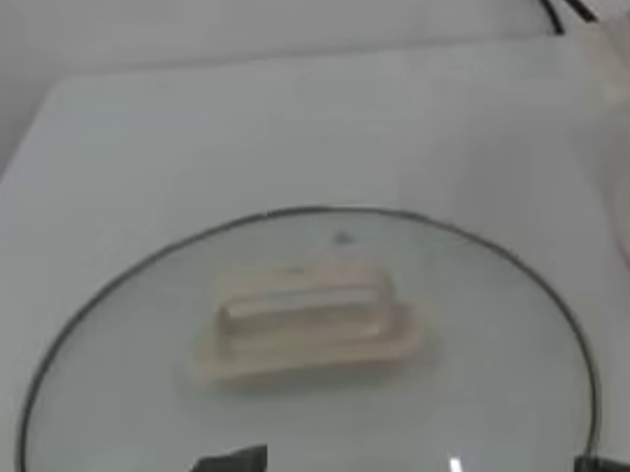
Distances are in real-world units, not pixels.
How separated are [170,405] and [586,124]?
14.45 inches

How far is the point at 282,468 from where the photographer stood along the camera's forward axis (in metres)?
0.32

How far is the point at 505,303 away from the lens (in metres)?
0.40

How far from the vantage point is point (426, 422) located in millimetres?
338

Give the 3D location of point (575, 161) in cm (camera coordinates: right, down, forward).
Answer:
(17.8, -5.1, 51.6)

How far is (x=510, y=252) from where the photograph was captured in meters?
0.44

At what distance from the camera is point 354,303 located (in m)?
0.35

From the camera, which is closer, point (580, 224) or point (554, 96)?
point (580, 224)

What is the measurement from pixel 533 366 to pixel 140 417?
0.19 m

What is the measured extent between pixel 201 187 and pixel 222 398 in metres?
0.20

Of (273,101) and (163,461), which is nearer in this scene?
(163,461)

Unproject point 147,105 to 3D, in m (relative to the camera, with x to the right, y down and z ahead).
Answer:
(-0.130, -0.101, 0.627)

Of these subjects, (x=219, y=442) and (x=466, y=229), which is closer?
(x=219, y=442)

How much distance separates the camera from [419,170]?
1.703 feet

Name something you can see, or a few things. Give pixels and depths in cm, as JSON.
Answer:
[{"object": "lid", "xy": [312, 224], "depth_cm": 47.5}]

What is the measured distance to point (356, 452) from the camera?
0.33m

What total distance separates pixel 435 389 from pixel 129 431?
14.2cm

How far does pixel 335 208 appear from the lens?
0.49m
